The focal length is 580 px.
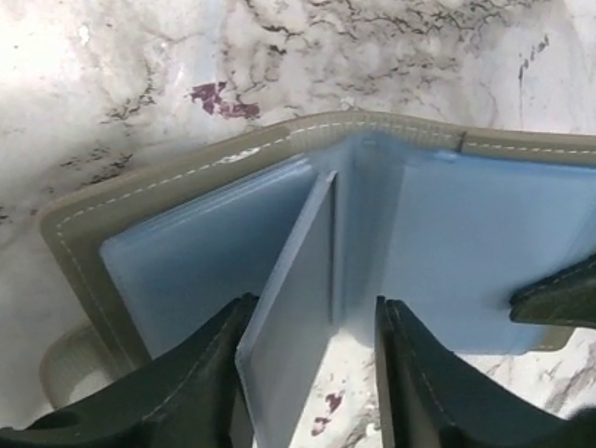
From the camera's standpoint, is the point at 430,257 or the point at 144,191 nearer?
the point at 144,191

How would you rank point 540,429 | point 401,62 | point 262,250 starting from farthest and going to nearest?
point 401,62 → point 262,250 → point 540,429

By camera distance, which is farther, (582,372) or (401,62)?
(582,372)

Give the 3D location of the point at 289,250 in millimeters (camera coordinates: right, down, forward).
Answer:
(-2, 6, 130)

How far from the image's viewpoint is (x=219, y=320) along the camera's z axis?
12.3cm

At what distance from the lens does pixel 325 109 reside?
21.2 cm

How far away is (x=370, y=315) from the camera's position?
0.18 metres

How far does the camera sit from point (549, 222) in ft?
0.49

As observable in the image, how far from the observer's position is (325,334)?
0.18 m

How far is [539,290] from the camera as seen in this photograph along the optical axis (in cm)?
16.9

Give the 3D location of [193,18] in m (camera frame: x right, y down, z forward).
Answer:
(-0.030, -0.060, 0.173)

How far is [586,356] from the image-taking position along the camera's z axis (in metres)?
0.44

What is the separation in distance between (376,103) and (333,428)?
0.14m

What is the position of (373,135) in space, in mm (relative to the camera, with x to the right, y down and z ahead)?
(19, -21, 141)

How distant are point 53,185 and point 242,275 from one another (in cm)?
5.4

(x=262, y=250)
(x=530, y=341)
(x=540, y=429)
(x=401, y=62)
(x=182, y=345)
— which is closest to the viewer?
(x=540, y=429)

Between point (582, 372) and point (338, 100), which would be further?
point (582, 372)

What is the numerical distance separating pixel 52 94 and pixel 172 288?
0.06 meters

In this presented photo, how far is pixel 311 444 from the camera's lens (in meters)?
0.24

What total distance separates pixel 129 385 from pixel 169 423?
19mm

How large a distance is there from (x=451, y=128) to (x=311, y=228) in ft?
0.13

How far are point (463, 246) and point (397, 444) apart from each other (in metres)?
0.07

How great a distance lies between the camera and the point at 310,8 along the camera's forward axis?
20.0 centimetres
